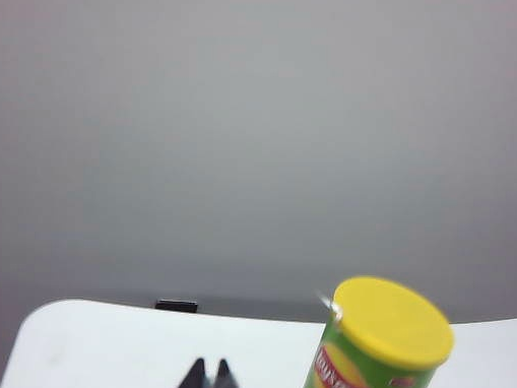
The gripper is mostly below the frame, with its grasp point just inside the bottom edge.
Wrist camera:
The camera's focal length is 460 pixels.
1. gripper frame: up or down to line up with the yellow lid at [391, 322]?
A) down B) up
A) down
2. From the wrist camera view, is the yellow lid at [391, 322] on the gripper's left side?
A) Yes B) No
B) No
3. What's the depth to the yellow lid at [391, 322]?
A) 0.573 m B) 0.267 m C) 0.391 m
B) 0.267 m
